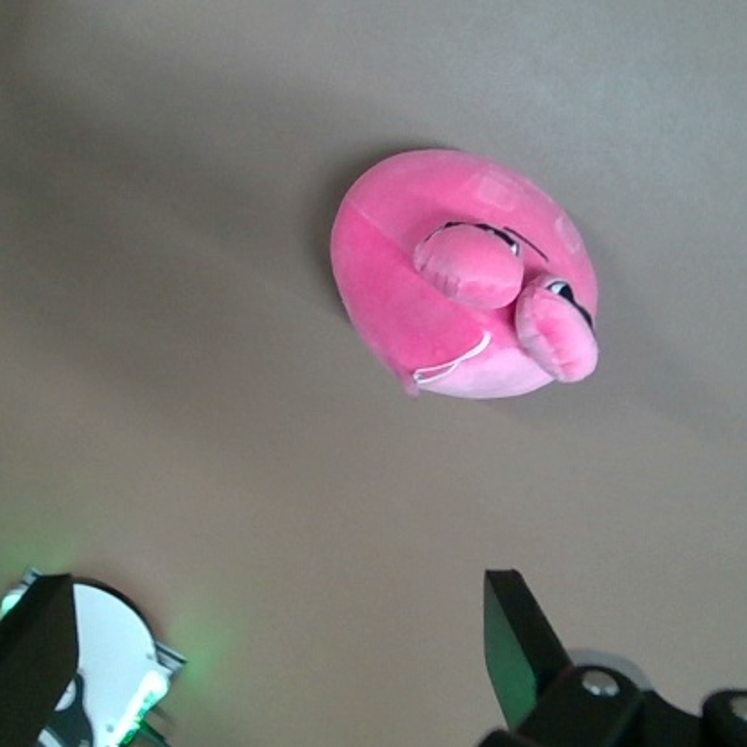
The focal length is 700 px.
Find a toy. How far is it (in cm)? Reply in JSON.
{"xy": [463, 271], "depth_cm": 34.1}
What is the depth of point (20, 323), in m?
0.614
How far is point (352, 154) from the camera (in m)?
0.523
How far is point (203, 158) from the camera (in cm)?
54.1
